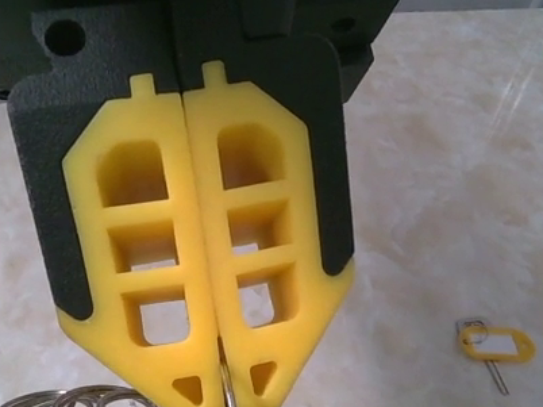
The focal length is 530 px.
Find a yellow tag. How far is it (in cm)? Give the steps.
Location: (486, 344)
Endpoints: (460, 342), (533, 346)
Apparent span = sqrt((533 - 460)^2 + (346 - 342)^2) = 73 px
Physical span ≈ 4.8 cm
Distance = focal length * physical span / apparent span = 530 * 4.8 / 73 = 34.8 cm
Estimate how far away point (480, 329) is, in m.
0.34
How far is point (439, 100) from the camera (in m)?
0.51
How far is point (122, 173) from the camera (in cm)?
8.8
